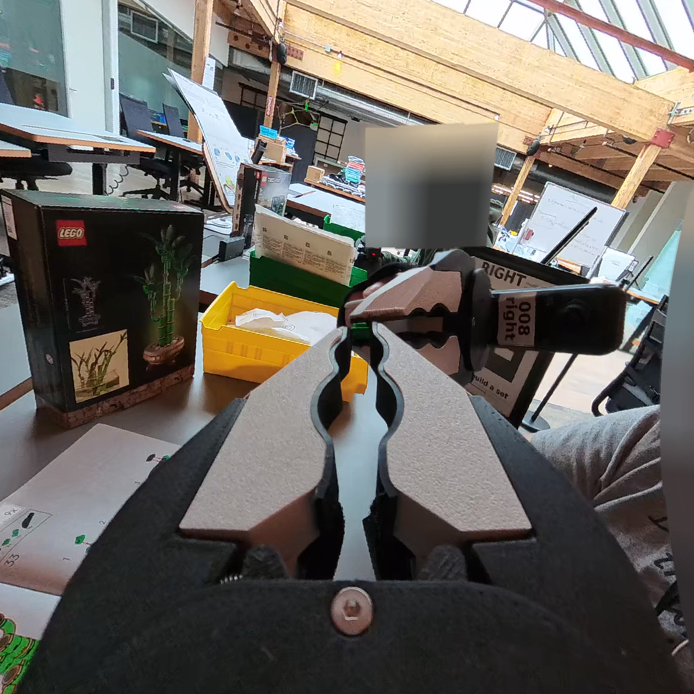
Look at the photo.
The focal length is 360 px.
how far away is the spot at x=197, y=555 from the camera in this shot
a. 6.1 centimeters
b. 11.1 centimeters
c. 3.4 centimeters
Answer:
a.
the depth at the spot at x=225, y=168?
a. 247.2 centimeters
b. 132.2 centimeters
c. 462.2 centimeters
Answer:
b.
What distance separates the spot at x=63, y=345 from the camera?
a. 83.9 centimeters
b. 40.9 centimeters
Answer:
b.
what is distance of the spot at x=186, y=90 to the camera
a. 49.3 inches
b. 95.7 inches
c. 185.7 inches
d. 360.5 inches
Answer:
a.
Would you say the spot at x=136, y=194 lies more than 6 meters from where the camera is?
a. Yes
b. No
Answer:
b.
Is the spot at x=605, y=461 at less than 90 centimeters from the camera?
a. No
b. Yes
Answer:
b.
